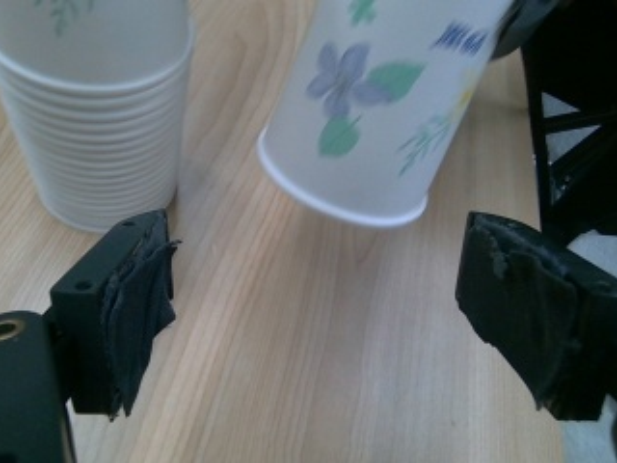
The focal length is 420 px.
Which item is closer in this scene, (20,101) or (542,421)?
(20,101)

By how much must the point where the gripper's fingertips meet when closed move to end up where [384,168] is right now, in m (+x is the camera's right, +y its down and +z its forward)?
(0.021, -0.020, 0.011)

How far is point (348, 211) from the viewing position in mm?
128

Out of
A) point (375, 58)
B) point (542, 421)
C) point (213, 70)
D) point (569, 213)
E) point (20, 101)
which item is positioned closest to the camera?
point (375, 58)

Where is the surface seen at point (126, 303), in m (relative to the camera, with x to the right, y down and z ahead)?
(-0.033, 0.013, 0.073)

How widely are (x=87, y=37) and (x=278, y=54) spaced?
21.7cm

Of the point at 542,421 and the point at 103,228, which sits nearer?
the point at 103,228

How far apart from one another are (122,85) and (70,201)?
7.6cm

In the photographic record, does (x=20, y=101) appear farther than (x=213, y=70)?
No

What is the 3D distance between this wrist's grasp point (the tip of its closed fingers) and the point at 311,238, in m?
0.131

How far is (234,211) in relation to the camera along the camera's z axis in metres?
0.236

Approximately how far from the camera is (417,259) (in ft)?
0.855

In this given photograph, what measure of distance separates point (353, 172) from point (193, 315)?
11.7 centimetres

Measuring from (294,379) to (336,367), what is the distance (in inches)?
0.91

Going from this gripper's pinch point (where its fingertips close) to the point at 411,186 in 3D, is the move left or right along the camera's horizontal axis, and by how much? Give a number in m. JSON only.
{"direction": "right", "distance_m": 0.030}

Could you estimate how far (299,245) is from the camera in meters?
0.238

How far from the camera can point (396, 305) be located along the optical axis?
23.9cm

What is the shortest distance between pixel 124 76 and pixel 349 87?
74mm

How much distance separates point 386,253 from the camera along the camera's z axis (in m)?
0.255

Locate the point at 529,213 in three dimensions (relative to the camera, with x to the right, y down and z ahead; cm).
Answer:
(15.8, -1.3, 31.4)

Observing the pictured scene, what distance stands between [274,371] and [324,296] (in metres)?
0.049

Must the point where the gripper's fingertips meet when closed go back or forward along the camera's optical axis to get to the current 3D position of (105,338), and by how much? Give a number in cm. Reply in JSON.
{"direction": "back", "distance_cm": 4.6}

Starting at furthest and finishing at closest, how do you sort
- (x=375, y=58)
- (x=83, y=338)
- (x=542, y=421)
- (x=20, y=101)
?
(x=542, y=421) > (x=20, y=101) > (x=375, y=58) > (x=83, y=338)

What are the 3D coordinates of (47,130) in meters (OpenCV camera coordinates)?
(-0.095, -0.037, 0.145)

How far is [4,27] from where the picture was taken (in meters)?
0.116

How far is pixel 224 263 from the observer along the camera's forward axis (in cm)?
21.7

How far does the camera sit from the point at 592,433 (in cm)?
24.0
